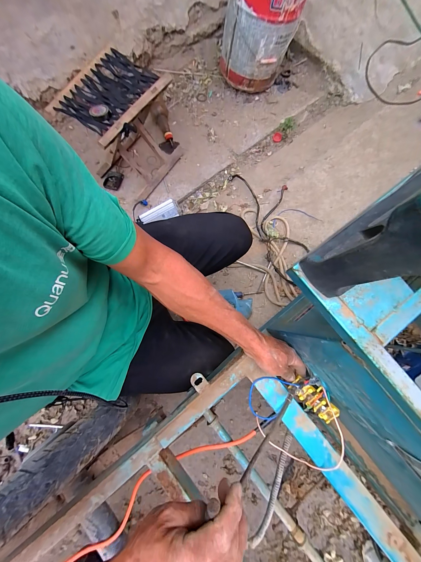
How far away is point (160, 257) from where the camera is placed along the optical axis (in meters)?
0.338

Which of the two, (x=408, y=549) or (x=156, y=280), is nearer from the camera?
(x=156, y=280)

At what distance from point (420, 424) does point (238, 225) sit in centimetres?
45.7

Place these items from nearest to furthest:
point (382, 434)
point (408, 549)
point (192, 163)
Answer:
point (382, 434) → point (408, 549) → point (192, 163)

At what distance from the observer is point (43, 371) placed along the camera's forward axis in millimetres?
261

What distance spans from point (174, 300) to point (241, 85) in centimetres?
111.5

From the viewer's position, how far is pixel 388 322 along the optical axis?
0.701ft

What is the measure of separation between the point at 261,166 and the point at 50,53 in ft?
3.085

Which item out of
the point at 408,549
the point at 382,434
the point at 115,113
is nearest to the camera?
the point at 382,434

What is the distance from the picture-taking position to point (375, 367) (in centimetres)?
20.8

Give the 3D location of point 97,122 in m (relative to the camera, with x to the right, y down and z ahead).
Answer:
(-0.324, -0.454, 0.601)

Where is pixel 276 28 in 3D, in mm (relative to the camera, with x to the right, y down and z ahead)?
(242, -925, 767)

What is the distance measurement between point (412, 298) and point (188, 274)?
28.5 cm

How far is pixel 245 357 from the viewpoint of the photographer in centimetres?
44.6

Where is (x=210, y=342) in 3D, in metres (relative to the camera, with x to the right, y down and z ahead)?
(-0.001, 0.159, 0.538)

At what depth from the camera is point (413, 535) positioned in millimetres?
455

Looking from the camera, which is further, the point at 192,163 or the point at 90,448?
the point at 192,163

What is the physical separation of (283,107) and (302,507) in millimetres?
1576

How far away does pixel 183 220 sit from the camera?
52.7 centimetres

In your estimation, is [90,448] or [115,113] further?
[115,113]

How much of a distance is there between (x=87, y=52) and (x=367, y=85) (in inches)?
48.18

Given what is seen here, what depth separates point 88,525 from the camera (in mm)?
471

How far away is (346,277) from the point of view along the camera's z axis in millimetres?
170
